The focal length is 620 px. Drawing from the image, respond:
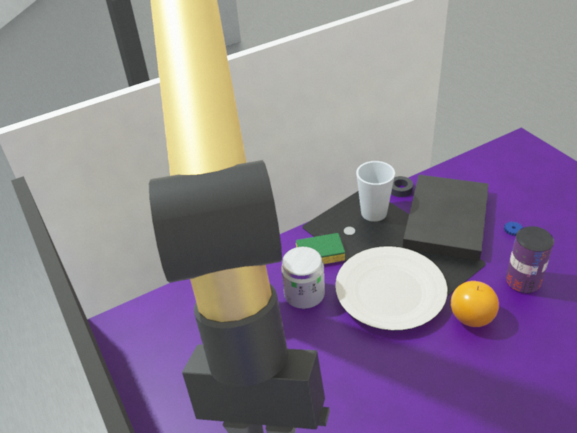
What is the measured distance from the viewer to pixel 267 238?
0.426 metres

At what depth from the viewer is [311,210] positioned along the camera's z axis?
1870mm

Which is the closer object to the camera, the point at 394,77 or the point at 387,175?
the point at 387,175

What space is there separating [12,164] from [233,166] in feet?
3.338

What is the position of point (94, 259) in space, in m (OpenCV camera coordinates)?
(-0.490, 0.109, 1.558)

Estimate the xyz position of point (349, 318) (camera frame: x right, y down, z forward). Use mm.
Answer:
(116, 194, 1169)

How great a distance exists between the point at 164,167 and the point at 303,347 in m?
0.620

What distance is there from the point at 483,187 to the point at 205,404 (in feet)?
3.330

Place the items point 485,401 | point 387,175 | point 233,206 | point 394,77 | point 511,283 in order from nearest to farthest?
point 233,206, point 485,401, point 511,283, point 387,175, point 394,77

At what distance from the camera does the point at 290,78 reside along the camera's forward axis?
154.9cm

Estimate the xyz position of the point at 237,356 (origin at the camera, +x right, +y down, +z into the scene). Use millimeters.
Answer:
(-39, 107, 472)

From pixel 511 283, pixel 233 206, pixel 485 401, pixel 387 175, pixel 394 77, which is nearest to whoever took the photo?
pixel 233 206

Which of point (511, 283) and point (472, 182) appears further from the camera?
point (472, 182)

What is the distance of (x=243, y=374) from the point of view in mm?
480

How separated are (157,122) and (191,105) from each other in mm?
995

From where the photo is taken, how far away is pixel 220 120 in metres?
0.467

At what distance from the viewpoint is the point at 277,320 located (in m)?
0.483

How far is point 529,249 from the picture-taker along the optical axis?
111.0 cm

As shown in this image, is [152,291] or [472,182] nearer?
[152,291]

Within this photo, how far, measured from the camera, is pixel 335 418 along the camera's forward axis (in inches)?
40.00

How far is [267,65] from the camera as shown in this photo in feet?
4.898

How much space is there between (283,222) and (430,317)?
0.780m

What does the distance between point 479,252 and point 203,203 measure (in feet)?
3.071
